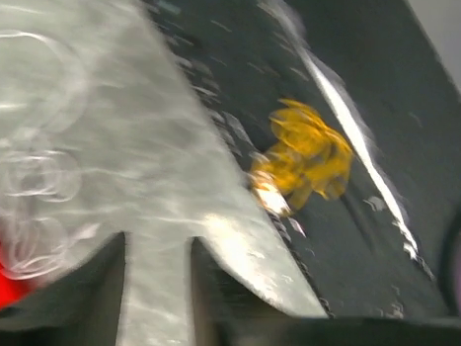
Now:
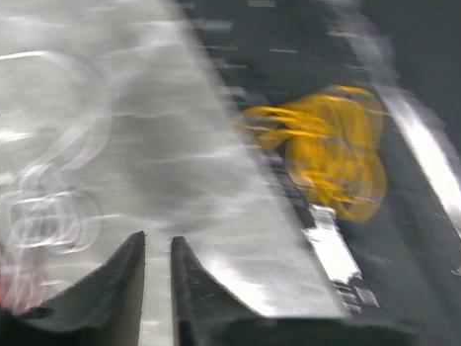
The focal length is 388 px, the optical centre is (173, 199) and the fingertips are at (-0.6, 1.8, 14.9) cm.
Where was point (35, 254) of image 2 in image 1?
[28, 203]
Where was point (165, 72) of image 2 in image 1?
[129, 49]
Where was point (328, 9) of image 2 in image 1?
out of view
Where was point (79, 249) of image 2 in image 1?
[65, 199]
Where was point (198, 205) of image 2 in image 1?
[160, 158]
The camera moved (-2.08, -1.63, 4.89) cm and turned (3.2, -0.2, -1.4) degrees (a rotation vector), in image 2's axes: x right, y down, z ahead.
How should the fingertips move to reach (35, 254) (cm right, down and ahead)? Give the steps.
In image 1: (28, 203)
Lens distortion: small
With the camera's turn undone = (28, 203) rotated by (-3.2, 0.2, 1.4) degrees = (29, 221)
Shift in y = 221 - 254 = -33 px
Pixels from centre = 221 - 199 = 22 px
Depth = (focal length * move down - pixels from centre * move ahead) / shift = (388 * (-1.63) - 22 * 4.89) / (-33) = (-632.44 - 107.58) / (-33) = -740.02 / (-33) = 22.4 cm
Right of the camera = (x - centre x) * depth / focal length = (35 - 173) * 22.4 / 388 = -8.0 cm
Down from the camera = (y - centre y) * depth / focal length = (254 - 199) * 22.4 / 388 = 3.2 cm
From the fingertips = (right, down, depth) - fingertips = (-8.0, 3.2, 22.4) - (-0.6, 1.8, 14.9) = (-7.4, 1.4, 7.5) cm
If I closed now, would that point be between the fingertips? no
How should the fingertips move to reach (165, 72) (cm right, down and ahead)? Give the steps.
In image 1: (129, 49)
Lens distortion: small
With the camera's turn undone = (129, 49) rotated by (-3.2, 0.2, 1.4) degrees = (135, 72)
Shift in x = 135 - 165 = -30 px
Pixels from centre = 135 - 173 = -38 px
Depth = (focal length * move right - pixels from centre * move ahead) / shift = (388 * (-2.08) - (-38) * 4.89) / (-30) = (-807.04 - (-185.82)) / (-30) = -621.22 / (-30) = 20.7 cm
Right of the camera = (x - centre x) * depth / focal length = (165 - 173) * 20.7 / 388 = -0.4 cm
Down from the camera = (y - centre y) * depth / focal length = (72 - 199) * 20.7 / 388 = -6.8 cm
From the fingertips = (right, down, depth) - fingertips = (-0.4, -6.8, 20.7) - (-0.6, 1.8, 14.9) = (0.2, -8.6, 5.8) cm
If I closed now, would that point be between the fingertips? no
